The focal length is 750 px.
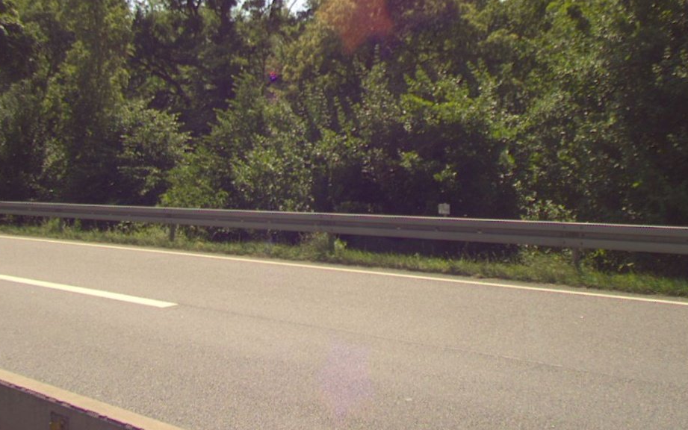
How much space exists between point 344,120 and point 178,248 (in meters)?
5.30

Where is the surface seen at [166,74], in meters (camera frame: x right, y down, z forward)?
(-8.40, -6.48, 34.27)

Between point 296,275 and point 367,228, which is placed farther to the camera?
point 367,228

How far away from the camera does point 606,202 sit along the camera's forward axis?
1214 cm

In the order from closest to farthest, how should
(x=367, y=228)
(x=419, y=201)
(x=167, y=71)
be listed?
(x=367, y=228) → (x=419, y=201) → (x=167, y=71)

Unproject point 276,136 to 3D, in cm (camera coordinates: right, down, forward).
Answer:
(-161, -177, 1726)

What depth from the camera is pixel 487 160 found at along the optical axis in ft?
45.8

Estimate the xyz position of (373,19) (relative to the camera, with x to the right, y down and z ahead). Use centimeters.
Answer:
(71, -470, 1835)

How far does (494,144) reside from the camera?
14.2 meters

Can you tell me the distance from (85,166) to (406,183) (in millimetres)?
12690

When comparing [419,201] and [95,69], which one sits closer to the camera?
[419,201]

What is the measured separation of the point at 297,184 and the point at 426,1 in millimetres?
6233

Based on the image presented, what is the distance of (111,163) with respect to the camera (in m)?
23.0

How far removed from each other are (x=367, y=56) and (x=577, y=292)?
9.79 meters

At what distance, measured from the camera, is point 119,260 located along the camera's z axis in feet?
40.7

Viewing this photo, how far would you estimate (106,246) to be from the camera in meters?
14.8

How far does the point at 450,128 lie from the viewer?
1459 centimetres

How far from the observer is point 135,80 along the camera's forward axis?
3332 cm

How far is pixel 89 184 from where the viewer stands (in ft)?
75.2

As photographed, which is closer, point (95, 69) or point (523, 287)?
point (523, 287)

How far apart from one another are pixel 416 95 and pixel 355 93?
2.97 meters

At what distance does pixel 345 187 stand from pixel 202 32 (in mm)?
20409

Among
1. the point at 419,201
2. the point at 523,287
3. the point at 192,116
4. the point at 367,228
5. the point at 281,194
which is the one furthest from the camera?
the point at 192,116
